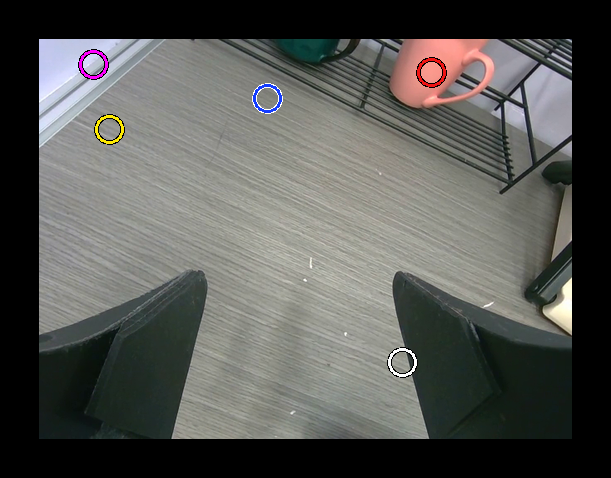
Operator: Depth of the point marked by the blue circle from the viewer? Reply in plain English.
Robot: The point marked by the blue circle lies at roughly 362 mm from the camera.
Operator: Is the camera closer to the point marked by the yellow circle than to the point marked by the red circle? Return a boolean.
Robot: True
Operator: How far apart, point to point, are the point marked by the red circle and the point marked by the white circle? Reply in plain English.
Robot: The point marked by the red circle and the point marked by the white circle sit about 311 mm from each other.
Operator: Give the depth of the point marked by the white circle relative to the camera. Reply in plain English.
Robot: From where the picture was taken, the point marked by the white circle is about 270 mm away.
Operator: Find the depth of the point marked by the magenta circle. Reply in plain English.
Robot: The camera's distance to the point marked by the magenta circle comes out to 313 mm.
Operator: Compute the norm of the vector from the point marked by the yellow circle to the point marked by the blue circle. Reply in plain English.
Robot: The distance from the point marked by the yellow circle to the point marked by the blue circle is 163 mm.
